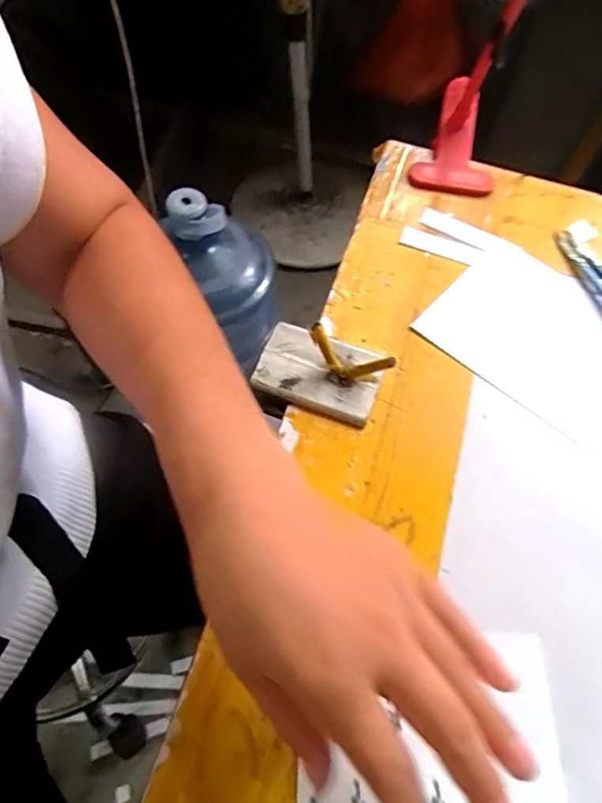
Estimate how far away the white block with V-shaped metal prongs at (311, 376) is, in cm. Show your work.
Endpoints: (261, 353), (377, 393)
Real size ≈ 7.8 cm
Size in the image = sqrt((377 - 261)^2 + (393 - 353)^2) = 123 px
Focal length ≈ 540 px
Depth = focal length * real size / size in the image = 540 * 7.8 / 123 = 34.2 cm
